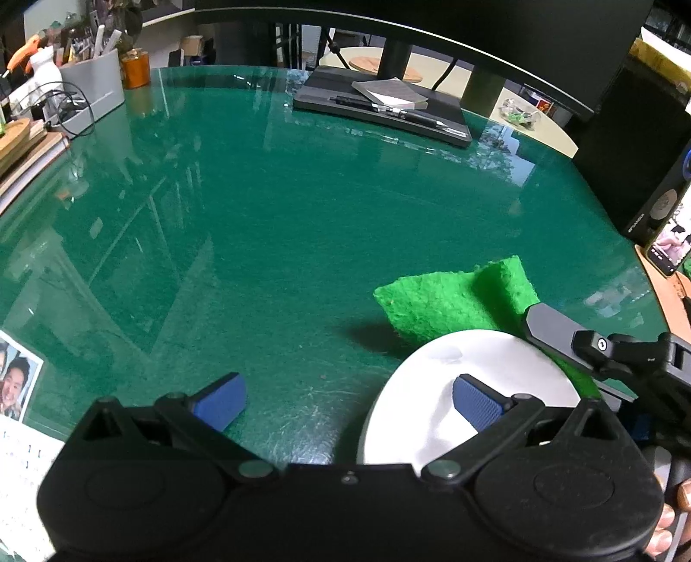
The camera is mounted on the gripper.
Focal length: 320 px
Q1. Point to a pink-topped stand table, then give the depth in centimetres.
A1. I can't see the pink-topped stand table here.

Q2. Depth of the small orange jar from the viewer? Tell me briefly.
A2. The small orange jar lies at roughly 32.1 cm from the camera.

